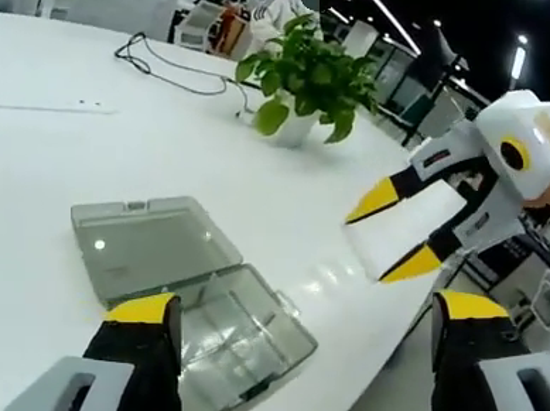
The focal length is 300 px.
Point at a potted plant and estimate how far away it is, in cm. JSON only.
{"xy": [311, 82], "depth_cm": 65.2}
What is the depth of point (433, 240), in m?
0.20
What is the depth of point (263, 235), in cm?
42.2
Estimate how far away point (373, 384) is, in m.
0.29
